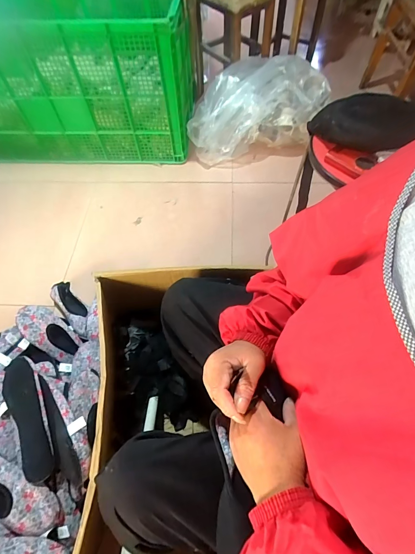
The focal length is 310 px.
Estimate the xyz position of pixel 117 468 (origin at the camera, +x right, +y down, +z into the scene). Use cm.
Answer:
(-11.7, 24.9, 40.1)

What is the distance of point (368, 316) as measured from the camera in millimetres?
256

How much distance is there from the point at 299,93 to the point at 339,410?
1.371 meters

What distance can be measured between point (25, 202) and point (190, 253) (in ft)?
2.324

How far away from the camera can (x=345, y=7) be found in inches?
79.66

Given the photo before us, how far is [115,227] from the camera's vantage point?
1.222 metres

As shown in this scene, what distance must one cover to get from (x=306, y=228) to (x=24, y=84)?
1337 mm

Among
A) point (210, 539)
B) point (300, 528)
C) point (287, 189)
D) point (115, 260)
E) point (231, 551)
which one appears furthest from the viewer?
point (287, 189)

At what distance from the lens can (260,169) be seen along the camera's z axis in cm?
136.8

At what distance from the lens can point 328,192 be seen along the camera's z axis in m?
1.310

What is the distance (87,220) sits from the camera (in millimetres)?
1238

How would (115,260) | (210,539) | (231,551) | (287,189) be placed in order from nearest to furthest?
1. (231,551)
2. (210,539)
3. (115,260)
4. (287,189)

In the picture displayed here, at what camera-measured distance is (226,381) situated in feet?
1.195

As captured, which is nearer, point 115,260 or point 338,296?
point 338,296

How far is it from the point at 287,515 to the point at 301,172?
30.03 inches

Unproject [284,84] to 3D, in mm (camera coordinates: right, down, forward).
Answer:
(316, -796, 1272)

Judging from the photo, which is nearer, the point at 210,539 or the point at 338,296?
the point at 338,296

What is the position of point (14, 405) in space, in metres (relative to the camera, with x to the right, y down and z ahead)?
(-0.420, 0.280, 0.671)

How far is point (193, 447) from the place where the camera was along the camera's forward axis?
0.421m

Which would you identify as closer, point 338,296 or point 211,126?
point 338,296

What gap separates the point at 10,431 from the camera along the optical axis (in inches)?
27.04

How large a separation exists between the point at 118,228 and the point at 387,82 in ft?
5.421

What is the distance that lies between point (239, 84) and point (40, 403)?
4.221ft
